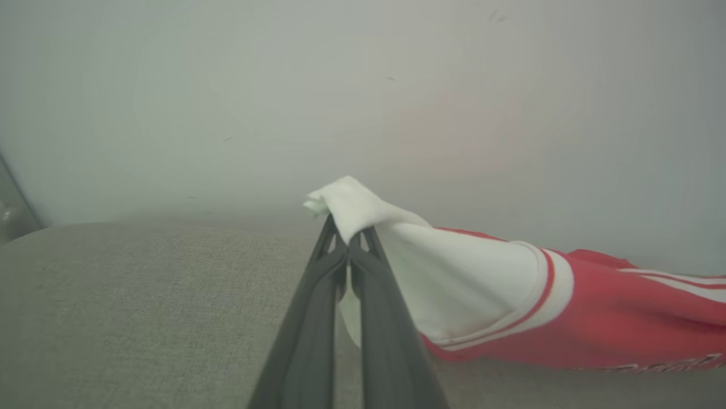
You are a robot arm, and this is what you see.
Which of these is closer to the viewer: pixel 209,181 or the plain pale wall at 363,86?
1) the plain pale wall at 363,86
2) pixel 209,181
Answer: 1)
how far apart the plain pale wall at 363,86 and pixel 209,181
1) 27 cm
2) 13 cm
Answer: 1)
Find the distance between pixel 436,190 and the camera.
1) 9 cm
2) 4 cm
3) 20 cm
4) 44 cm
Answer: 4)
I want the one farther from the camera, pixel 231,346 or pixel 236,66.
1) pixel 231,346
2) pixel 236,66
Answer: 2)
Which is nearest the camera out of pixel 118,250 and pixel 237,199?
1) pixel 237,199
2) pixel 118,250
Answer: 2)
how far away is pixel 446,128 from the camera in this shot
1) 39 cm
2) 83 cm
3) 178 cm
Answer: 1)
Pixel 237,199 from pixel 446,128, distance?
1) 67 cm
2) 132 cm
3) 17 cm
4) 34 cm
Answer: 4)
